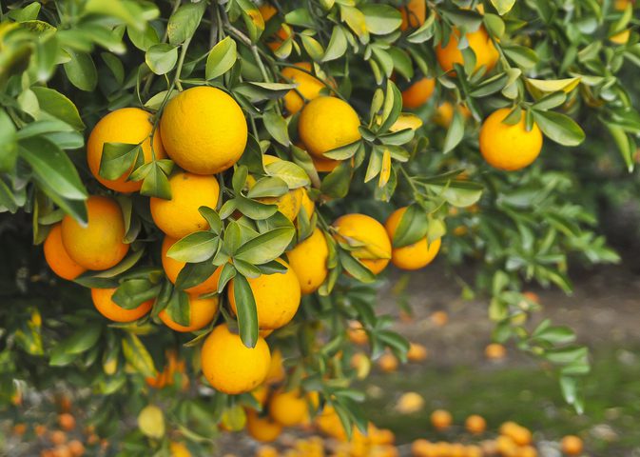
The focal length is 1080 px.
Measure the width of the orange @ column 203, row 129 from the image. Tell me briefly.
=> About 3.0 in.
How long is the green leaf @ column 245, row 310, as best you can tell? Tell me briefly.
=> 2.6 in or so.
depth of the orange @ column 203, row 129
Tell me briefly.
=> It's roughly 37.0 in from the lens.
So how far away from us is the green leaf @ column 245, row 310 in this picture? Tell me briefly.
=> Depth: 38.0 in.
